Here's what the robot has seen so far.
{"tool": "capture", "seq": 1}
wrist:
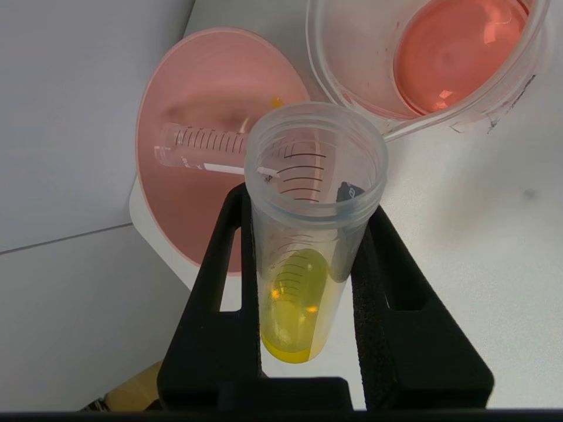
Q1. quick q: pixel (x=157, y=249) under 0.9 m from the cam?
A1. Yes.

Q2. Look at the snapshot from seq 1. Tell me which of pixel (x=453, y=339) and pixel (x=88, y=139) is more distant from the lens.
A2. pixel (x=88, y=139)

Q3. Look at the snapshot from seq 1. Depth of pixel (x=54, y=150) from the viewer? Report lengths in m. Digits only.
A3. 0.301

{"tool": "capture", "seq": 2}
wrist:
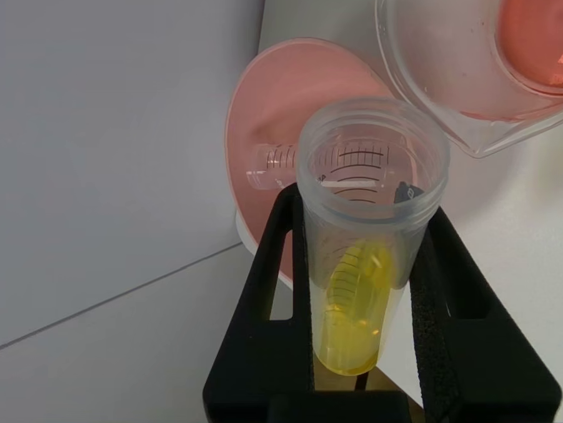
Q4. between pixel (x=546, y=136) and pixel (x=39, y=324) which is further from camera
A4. pixel (x=39, y=324)

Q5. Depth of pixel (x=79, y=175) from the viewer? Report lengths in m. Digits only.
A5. 0.292

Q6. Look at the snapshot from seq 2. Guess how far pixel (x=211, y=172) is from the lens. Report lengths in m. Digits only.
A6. 0.375

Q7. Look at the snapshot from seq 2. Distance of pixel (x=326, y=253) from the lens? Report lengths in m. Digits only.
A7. 0.104

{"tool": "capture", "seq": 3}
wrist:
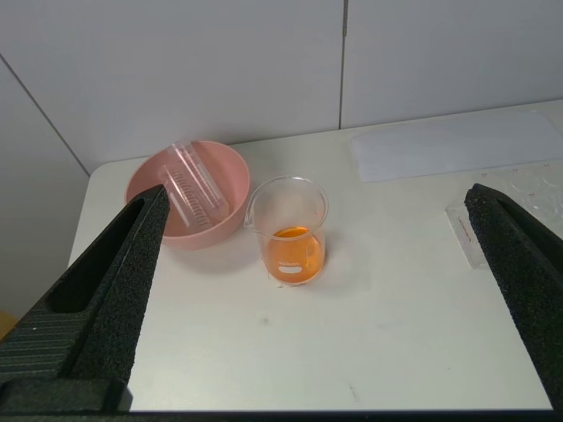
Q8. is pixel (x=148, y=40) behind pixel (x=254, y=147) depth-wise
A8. No.

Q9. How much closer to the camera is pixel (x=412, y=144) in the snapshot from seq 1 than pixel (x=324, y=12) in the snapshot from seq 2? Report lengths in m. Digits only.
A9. 0.036

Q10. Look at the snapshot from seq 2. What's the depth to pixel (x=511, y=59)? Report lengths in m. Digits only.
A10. 0.195

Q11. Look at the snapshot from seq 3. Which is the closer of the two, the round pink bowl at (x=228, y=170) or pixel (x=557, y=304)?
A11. pixel (x=557, y=304)

